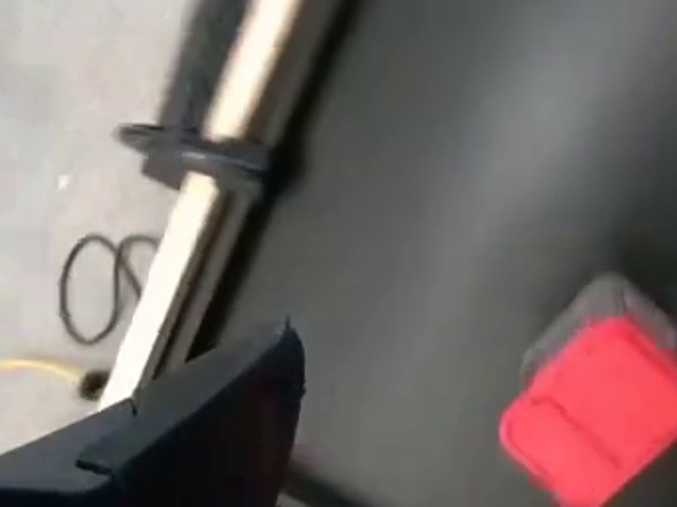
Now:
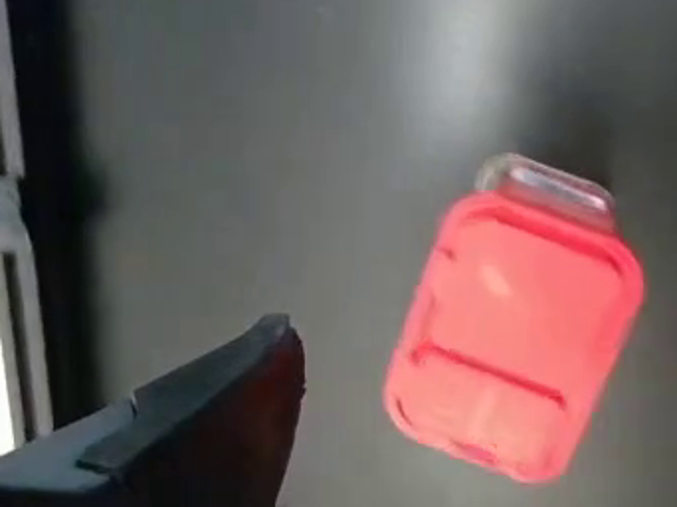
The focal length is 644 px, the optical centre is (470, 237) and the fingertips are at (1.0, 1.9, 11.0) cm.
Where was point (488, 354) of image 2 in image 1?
[582, 418]
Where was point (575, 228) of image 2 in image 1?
[662, 355]
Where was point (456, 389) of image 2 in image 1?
[552, 432]
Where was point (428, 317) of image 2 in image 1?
[554, 379]
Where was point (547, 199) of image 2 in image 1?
[650, 327]
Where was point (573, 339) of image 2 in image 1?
[641, 429]
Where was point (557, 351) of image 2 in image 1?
[627, 432]
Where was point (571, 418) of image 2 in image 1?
[617, 478]
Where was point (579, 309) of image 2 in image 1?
[651, 412]
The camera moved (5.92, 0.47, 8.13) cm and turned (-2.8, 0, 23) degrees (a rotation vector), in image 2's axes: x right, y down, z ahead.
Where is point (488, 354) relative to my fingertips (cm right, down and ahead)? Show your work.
Same point in image 1: (582, 418)
Lens distortion: small
Corrected for the turn = (582, 418) rotated by (2.8, 0, -23) degrees = (636, 328)
Parallax in x = 636 - 488 = 148 px
Pixels from centre = 636 - 470 = 166 px
Depth = (focal length · move right - pixels from centre · move ahead) / parallax = (644 · 5.92 - 166 · 8.13) / 148 = (3812.48 - 1349.58) / 148 = 2462.9 / 148 = 16.6 cm
Right of the camera = (x - centre x) · depth / focal length = (488 - 470) · 16.6 / 644 = 0.5 cm
Down from the camera = (y - centre y) · depth / focal length = (354 - 237) · 16.6 / 644 = 3.0 cm
From the fingertips = (right, down, depth) - fingertips = (0.5, 3.0, 16.6) - (1.0, 1.9, 11.0) = (-0.5, 1.1, 5.6) cm
Is that point where the fingertips would close? no
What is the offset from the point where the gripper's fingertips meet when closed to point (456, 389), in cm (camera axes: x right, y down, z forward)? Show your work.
Same point in image 1: (552, 432)
Lens distortion: small
Corrected for the turn = (552, 432) rotated by (2.8, 0, -23) degrees = (614, 352)
Parallax in x = 614 - 456 = 158 px
Pixels from centre = 614 - 470 = 144 px
Depth = (focal length · move right - pixels from centre · move ahead) / parallax = (644 · 5.92 - 144 · 8.13) / 158 = (3812.48 - 1170.72) / 158 = 2641.76 / 158 = 16.7 cm
Right of the camera = (x - centre x) · depth / focal length = (456 - 470) · 16.7 / 644 = -0.4 cm
Down from the camera = (y - centre y) · depth / focal length = (389 - 237) · 16.7 / 644 = 3.9 cm
From the fingertips = (right, down, depth) - fingertips = (-0.4, 3.9, 16.7) - (1.0, 1.9, 11.0) = (-1.4, 2.0, 5.7) cm
Is that point where the fingertips would close? no
